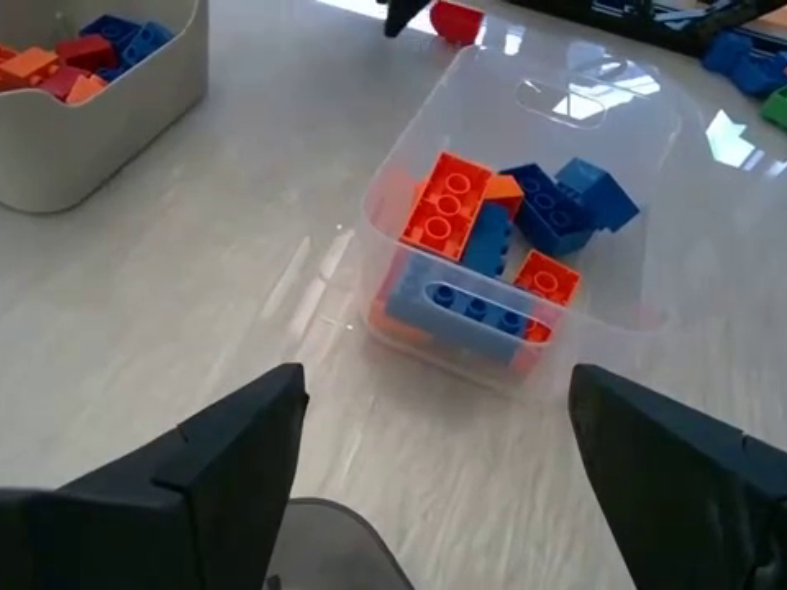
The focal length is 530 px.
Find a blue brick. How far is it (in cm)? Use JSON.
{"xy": [491, 231], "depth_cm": 29.7}
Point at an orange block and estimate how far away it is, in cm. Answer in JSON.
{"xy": [31, 66], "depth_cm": 33.6}
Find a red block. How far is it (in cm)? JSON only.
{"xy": [86, 51], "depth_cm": 35.4}
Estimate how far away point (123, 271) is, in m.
0.290
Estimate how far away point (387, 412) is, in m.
0.260
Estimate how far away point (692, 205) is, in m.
0.396
